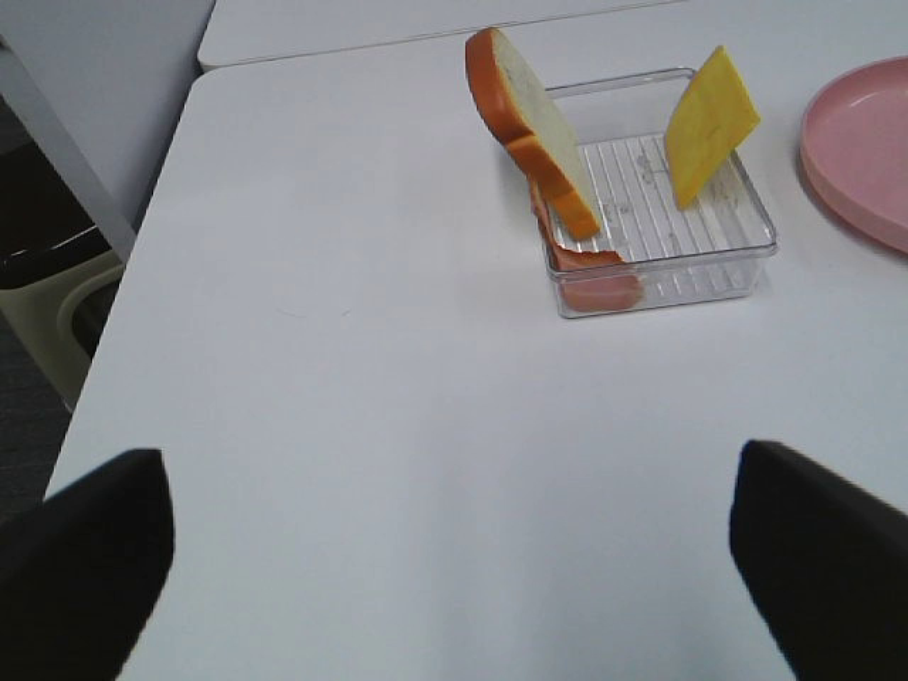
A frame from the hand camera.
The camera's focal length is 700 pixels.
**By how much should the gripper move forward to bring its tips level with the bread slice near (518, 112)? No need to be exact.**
32 cm

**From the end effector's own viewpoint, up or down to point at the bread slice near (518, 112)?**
Up

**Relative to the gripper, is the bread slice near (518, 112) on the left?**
No

